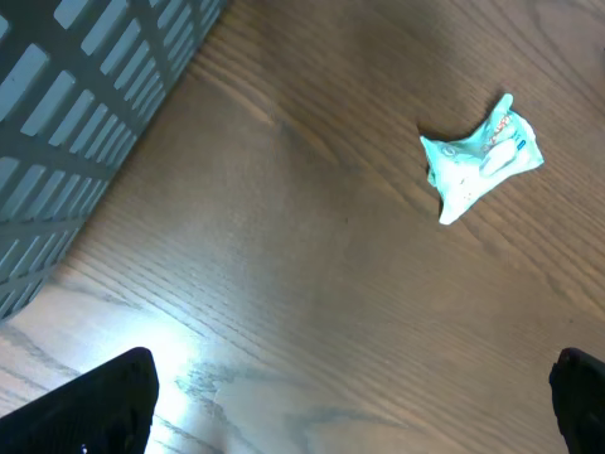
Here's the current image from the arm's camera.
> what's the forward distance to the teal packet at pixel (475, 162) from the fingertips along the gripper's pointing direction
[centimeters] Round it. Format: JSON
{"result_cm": 28}
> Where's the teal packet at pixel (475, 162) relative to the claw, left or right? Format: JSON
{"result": "right"}
